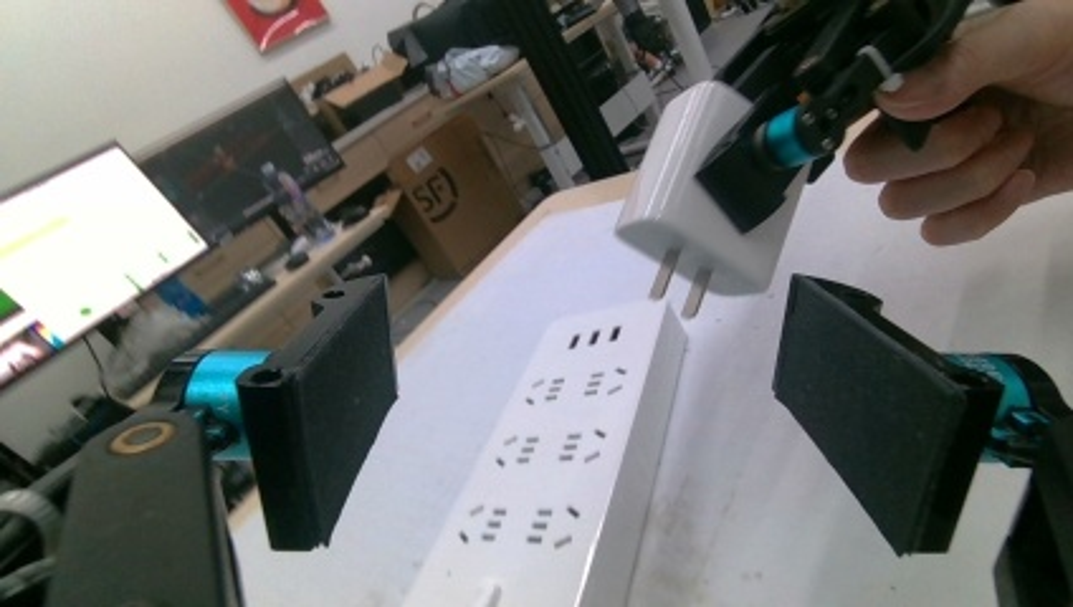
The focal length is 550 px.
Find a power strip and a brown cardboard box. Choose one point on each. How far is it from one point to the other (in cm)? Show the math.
Power strip: at (537, 542), depth: about 22.4 cm
Brown cardboard box: at (459, 208), depth: about 266.5 cm
Difference in the image plane: about 67.2 cm
Depth difference = 266.5 - 22.4 = 244.1 cm
Distance = sqrt(difference in the image plane^2 + depth difference^2) = sqrt(67.2^2 + 244.1^2) = 253.2 cm
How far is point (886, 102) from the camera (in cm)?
16.5
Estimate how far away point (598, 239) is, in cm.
52.1
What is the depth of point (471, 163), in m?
2.706
